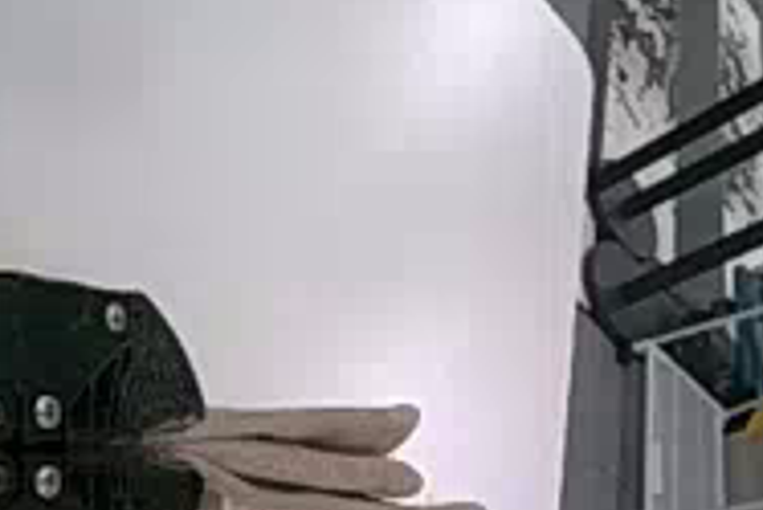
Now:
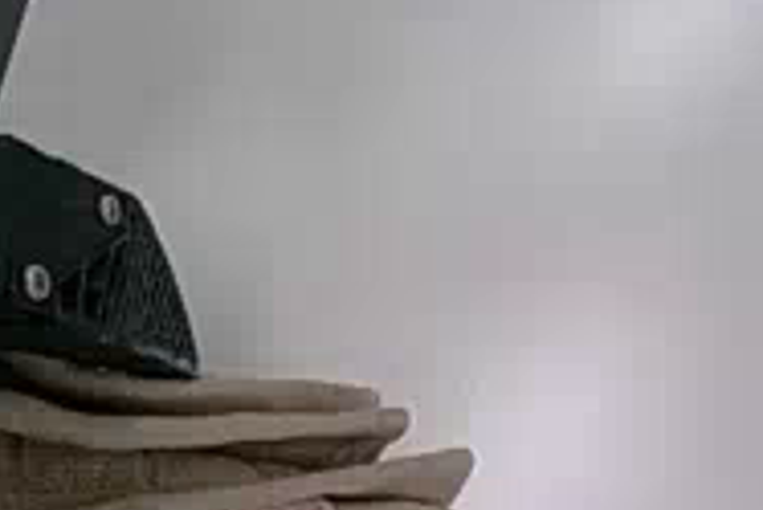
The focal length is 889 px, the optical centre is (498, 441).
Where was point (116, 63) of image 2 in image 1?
out of view
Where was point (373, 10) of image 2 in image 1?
[147, 18]
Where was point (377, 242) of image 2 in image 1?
[170, 206]
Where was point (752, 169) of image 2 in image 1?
[499, 142]
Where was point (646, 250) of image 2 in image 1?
[409, 210]
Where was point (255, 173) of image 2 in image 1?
[57, 152]
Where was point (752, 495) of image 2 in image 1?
[521, 405]
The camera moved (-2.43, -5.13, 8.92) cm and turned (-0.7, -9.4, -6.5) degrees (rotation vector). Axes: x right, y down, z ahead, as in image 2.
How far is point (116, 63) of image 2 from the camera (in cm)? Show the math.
In image 1: out of view, so can't triangulate
Depth by eye: about 27.9 cm
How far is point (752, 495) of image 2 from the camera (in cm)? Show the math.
In image 1: (521, 405)
Lens distortion: small
With the camera's turn undone = (521, 405) rotated by (0.7, 9.4, 6.5) degrees = (673, 405)
Disparity in y = 405 - 495 = -90 px
Pixels from centre = 405 - 441 = -36 px
Depth = (focal length * move down - pixels from centre * move ahead) / disparity = (889 * (-5.13) - (-36) * 8.92) / (-90) = (-4560.57 - (-321.12)) / (-90) = -4239.45 / (-90) = 47.1 cm
